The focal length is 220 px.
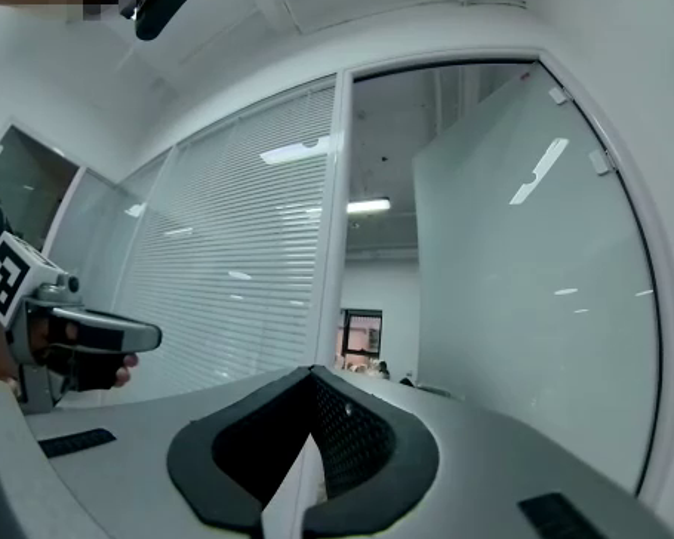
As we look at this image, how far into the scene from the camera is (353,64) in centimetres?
75.1

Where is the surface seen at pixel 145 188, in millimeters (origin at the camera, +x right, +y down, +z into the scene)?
(-1244, -531, 1099)

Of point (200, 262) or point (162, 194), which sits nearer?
point (200, 262)

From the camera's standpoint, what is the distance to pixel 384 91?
1738mm

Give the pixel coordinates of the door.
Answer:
(522,270)

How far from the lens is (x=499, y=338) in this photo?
40.5 centimetres

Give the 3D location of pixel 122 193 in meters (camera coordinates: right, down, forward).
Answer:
(-1.767, -0.630, 1.294)

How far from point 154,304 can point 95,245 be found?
140.0cm

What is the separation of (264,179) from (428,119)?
2021 millimetres

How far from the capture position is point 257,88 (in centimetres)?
96.4

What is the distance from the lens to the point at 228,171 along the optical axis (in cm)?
80.6

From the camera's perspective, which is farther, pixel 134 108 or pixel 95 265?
pixel 134 108

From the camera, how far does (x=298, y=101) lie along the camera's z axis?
0.800 metres

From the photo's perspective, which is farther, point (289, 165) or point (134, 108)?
point (134, 108)

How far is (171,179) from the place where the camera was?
3.242 feet

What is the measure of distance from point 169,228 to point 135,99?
2168 mm

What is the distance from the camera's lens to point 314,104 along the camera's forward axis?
2.484ft

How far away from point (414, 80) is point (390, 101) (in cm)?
30.9
